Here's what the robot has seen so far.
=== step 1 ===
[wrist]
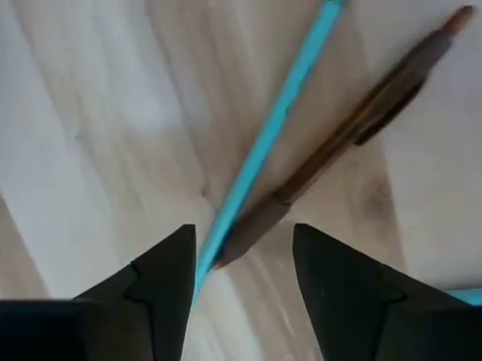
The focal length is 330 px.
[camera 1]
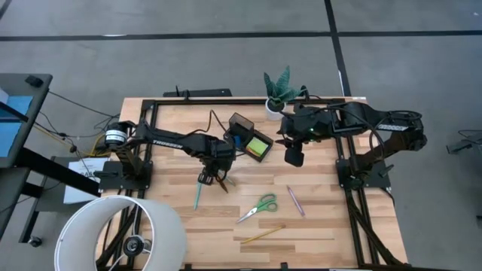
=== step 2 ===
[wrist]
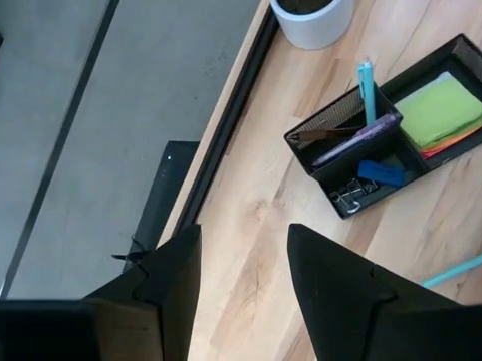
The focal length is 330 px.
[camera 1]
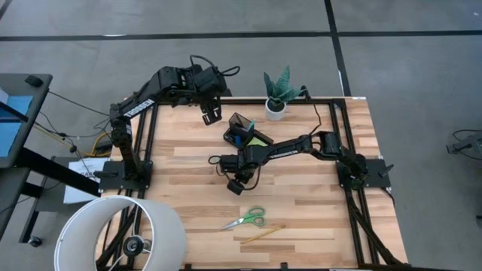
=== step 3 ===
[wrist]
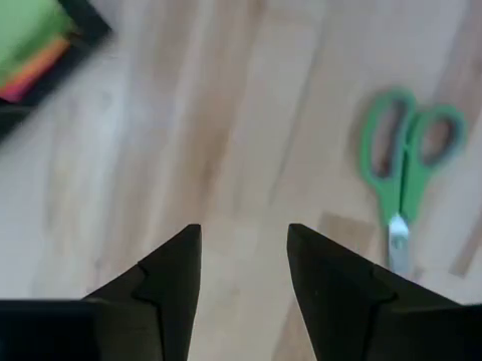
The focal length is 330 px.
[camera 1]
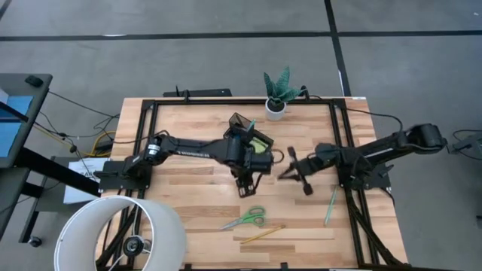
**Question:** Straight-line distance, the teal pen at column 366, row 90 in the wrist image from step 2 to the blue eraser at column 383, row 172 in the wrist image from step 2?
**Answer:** Approx. 11.1 cm.

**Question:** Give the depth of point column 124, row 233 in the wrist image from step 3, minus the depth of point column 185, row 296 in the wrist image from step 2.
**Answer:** 18.2 cm.

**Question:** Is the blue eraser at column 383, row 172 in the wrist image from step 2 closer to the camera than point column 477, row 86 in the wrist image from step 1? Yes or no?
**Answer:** No.

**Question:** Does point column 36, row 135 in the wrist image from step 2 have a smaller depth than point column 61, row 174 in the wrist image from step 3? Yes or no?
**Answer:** No.

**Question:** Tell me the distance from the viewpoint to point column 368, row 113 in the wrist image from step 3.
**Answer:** Approx. 25.1 cm.

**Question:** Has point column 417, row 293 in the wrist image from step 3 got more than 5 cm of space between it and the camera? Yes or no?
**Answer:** Yes.

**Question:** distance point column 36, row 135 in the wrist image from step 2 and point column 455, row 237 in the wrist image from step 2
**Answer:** Approx. 218.4 cm.

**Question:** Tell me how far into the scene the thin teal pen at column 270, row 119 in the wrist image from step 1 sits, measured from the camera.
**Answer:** Approx. 13.8 cm.

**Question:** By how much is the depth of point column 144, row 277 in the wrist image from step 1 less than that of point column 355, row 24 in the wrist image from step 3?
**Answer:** 17.2 cm.

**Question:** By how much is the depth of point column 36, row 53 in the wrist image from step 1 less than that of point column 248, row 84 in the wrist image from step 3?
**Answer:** 10.8 cm.

